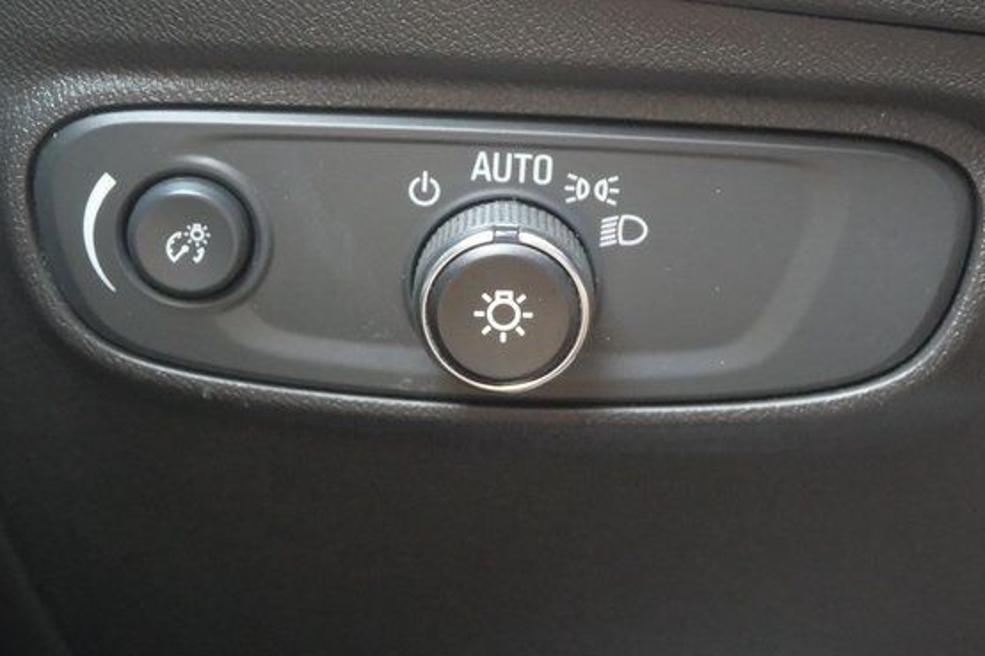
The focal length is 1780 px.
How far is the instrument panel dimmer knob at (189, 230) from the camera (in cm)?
32.3
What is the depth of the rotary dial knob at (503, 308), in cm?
31.9
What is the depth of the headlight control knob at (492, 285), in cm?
31.9
